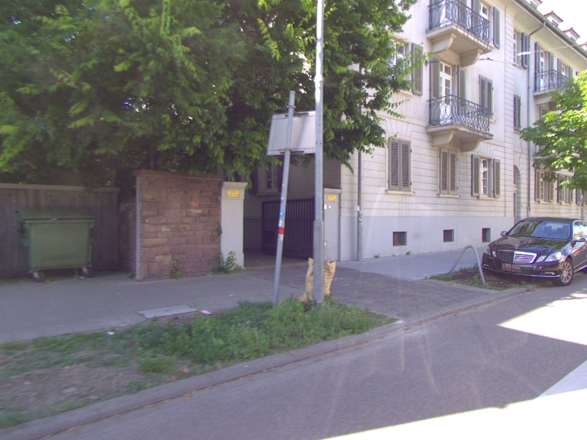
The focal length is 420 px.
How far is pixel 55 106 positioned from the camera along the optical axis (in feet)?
24.4

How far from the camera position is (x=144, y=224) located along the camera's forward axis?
8.76 meters

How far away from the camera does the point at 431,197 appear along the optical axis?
15.0 meters

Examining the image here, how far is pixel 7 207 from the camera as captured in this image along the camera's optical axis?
30.7 ft

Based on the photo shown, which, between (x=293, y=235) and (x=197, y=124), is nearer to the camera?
(x=197, y=124)

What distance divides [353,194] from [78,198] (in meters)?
7.11

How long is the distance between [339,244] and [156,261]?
527cm

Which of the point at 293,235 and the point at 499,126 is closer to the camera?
the point at 293,235

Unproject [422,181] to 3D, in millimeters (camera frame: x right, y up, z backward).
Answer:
(4584, 1331, -14670)

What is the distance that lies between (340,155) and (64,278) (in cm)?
667

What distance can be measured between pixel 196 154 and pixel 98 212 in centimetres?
330

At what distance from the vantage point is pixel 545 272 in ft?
29.1

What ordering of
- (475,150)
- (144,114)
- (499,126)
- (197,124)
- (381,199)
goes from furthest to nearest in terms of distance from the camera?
(499,126) → (475,150) → (381,199) → (197,124) → (144,114)

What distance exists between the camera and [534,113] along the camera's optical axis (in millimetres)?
21173

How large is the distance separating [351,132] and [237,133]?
9.98 feet

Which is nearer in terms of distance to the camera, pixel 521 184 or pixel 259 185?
pixel 259 185

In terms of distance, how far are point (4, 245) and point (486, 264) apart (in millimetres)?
10589

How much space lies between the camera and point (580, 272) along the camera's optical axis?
1065 centimetres

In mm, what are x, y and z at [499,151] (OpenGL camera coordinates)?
(9263, 2952, -18241)

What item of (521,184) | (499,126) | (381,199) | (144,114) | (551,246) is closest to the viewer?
(144,114)

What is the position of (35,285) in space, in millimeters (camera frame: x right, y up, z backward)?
(-4872, -1195, -8463)

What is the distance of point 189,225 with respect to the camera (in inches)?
367

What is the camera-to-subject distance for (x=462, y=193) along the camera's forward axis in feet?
53.1
